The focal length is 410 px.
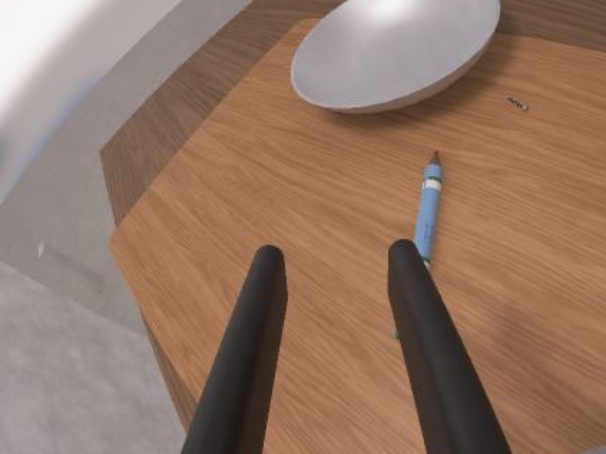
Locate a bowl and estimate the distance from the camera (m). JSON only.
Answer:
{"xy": [396, 42], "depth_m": 0.353}

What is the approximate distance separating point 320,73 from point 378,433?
0.296m

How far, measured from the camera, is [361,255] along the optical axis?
0.856 feet

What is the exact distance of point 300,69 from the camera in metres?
0.350

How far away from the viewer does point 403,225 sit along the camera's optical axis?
25.6 cm

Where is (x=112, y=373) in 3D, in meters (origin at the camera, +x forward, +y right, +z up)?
(0.703, -0.366, -0.281)

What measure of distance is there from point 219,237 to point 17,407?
1.381ft

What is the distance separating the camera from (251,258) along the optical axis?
31.2 cm

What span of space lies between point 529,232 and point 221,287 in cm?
22.2

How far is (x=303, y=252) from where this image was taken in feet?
0.946

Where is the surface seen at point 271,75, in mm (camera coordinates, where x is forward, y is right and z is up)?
(448, -37, 172)

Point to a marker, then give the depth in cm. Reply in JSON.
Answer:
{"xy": [427, 211], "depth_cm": 23.7}

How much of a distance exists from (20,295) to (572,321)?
0.803 m

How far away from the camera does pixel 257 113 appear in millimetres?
418

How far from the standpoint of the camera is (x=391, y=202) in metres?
0.269

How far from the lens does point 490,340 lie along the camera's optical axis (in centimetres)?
19.1
